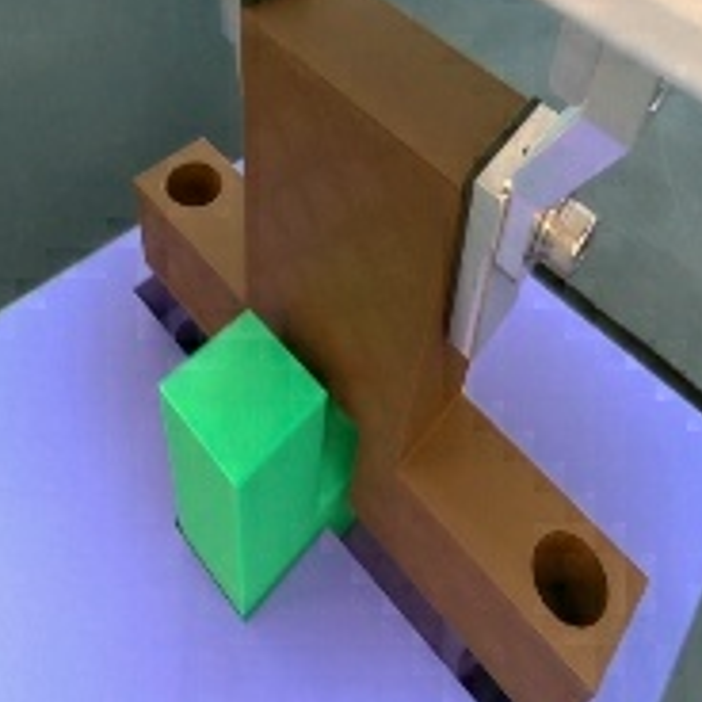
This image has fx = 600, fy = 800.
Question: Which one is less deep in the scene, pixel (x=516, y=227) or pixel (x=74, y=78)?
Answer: The nearer one is pixel (x=516, y=227).

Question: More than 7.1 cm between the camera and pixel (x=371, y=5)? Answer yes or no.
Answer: Yes

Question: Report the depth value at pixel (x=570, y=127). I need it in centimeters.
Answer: About 9.8 cm.

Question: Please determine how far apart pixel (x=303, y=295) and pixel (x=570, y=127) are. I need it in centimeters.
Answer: Around 7.6 cm, point to point.

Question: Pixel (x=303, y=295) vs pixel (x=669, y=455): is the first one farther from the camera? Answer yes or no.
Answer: No

